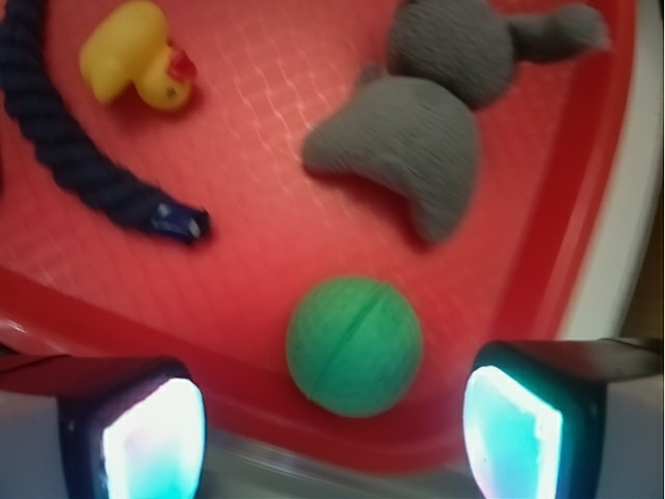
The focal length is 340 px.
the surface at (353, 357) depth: 3.8 in
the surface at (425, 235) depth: 4.6 in
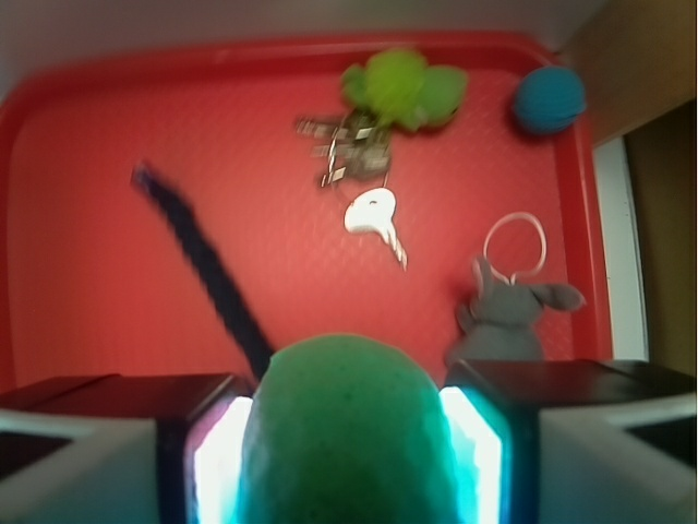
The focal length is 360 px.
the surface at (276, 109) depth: 9.4 in
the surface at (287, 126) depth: 9.3 in
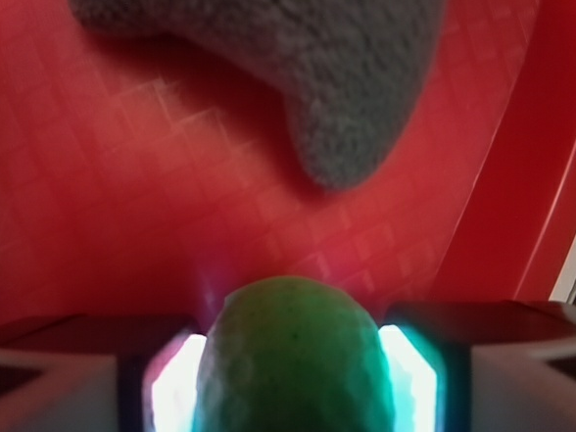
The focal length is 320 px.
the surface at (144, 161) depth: 2.6 in
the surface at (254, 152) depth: 2.8 in
